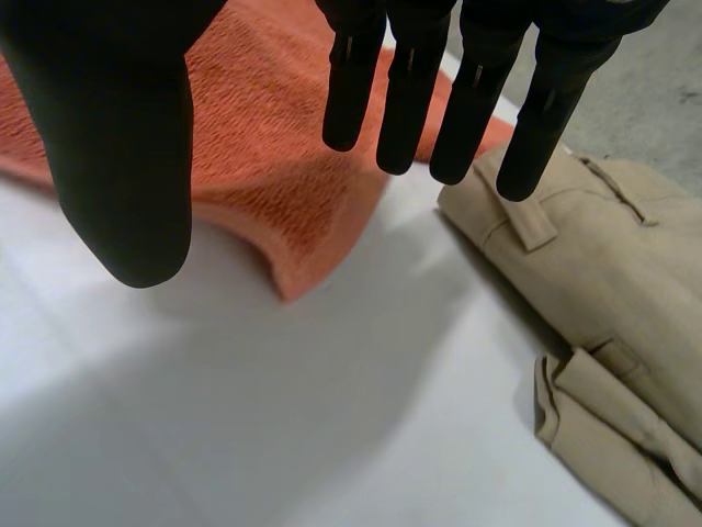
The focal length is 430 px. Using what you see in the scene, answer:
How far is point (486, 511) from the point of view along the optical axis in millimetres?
129

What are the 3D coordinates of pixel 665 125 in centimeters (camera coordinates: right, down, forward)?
(33.8, -14.3, 45.5)

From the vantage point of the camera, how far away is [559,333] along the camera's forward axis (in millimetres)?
178

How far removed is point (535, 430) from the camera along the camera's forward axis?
0.154 meters

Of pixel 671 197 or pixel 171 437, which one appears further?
pixel 671 197

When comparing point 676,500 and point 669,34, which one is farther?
point 669,34

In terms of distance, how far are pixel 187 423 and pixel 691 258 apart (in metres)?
0.211

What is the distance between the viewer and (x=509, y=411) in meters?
0.156

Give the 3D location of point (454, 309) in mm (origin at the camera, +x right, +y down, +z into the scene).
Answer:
(44, 20, 176)

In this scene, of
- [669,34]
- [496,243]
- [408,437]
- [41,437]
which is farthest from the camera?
[669,34]

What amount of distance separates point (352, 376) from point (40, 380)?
8.2 centimetres

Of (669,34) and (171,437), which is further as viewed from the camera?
(669,34)

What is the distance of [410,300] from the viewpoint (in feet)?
0.551

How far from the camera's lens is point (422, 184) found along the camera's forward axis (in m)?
0.234

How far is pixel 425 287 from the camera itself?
17.6 cm

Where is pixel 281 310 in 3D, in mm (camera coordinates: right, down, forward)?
(-21, 16, 139)

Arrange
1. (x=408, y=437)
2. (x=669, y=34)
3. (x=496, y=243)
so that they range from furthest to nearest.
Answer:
(x=669, y=34) → (x=496, y=243) → (x=408, y=437)

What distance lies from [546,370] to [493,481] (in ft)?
0.183

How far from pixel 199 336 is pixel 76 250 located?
0.042 m

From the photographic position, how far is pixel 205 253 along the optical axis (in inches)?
5.46

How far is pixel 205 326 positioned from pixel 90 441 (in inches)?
1.56

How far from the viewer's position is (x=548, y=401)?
16.0 cm

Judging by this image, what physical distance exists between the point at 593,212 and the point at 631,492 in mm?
103
